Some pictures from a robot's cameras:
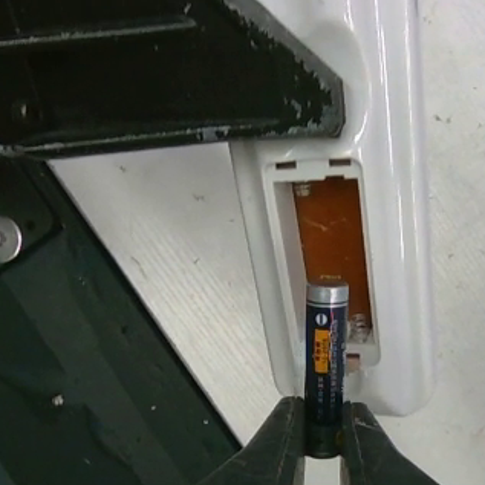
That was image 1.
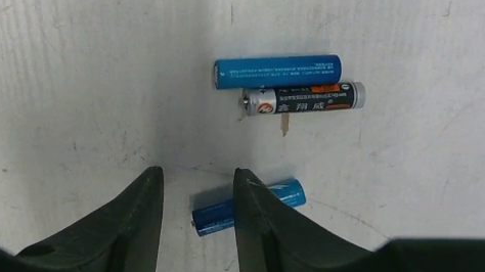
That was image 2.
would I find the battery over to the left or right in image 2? right
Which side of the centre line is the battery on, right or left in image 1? right
